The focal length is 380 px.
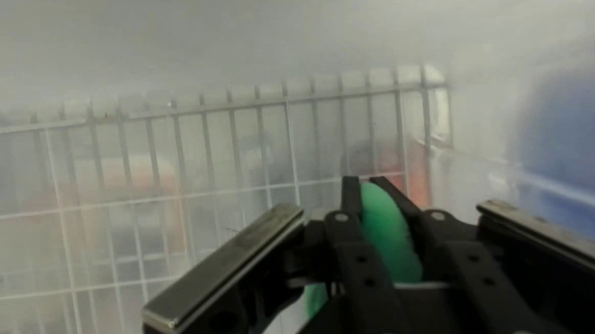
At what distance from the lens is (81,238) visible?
279mm

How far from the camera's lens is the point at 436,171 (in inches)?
10.76

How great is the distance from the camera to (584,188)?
10.70 inches

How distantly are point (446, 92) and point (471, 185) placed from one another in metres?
0.071

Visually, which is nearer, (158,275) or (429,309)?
(429,309)

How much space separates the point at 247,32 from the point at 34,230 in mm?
211

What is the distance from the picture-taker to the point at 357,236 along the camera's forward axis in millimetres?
113

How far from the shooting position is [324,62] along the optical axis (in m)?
0.264

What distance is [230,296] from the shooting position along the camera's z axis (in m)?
0.092

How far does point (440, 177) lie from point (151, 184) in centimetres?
21.1

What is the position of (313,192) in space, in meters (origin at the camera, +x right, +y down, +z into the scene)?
(0.012, 0.019, 0.276)

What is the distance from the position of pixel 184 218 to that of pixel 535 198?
26.0cm

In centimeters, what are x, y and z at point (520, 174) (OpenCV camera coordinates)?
(16.3, 0.6, 27.3)

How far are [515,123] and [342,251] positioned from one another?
22.9cm

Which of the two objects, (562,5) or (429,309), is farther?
(562,5)

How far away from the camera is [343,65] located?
26.5 centimetres

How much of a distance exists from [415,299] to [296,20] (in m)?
0.220

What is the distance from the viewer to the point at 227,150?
0.272 m

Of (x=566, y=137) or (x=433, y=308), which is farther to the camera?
(x=566, y=137)

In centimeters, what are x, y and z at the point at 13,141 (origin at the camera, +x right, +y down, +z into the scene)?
(-20.2, -1.8, 27.1)

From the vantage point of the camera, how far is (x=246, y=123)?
0.885 feet
